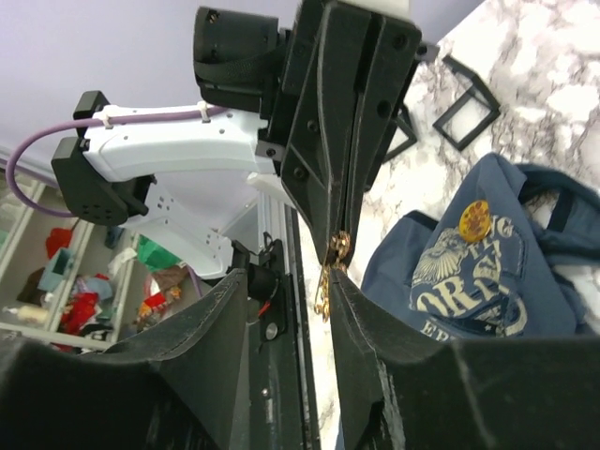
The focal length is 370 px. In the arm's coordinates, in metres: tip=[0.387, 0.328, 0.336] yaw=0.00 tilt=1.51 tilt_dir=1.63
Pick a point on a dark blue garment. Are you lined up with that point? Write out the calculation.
Dark blue garment: at (494, 286)
Spot straight below the gripper: (547, 384)
Offset right in the picture ≈ 0.002 m
Offset up in the picture ≈ 0.077 m
Picture right, in the arm's axes = (cos(yaw), sin(yaw)) = (cos(0.00), sin(0.00)) = (1.000, 0.000)
Picture up, in the arm's axes = (-sin(yaw), cos(yaw)) = (0.000, 1.000)
Move = offset right * picture right + offset up * picture up = 0.002 * (1.000, 0.000) + 0.077 * (0.000, 1.000) = (0.002, 0.077) m
Target = tip + move = (0.387, 0.328) + (0.002, 0.077) = (0.389, 0.405) m
Distance to move = sqrt(0.002^2 + 0.077^2) = 0.077 m
Lined up (within 0.02 m)? 0.077 >= 0.02, so no
